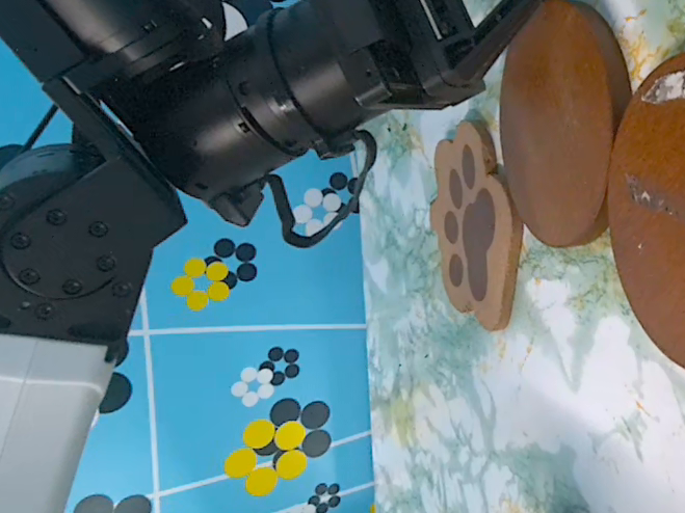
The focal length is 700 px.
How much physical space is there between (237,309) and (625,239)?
1.856 feet

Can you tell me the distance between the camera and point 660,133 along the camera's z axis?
0.768 feet

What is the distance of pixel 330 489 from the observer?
0.84 m

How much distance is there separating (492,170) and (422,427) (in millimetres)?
255

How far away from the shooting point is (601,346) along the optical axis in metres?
0.31

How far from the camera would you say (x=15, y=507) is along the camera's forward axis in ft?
1.24

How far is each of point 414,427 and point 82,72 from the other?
363mm

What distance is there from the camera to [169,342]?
2.570 feet

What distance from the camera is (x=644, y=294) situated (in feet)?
0.83

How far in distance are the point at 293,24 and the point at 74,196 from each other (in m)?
0.11

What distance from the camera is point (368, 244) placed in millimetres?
692

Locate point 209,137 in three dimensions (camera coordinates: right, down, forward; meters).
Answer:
(-0.051, -0.050, 0.356)

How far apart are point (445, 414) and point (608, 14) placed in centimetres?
33.0

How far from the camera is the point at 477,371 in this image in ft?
1.52

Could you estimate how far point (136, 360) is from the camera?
30.73 inches

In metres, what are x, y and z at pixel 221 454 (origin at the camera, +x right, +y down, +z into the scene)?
(-0.101, 0.181, 0.810)

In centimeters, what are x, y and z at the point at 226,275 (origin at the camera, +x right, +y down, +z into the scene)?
(-9.7, 1.6, 78.5)
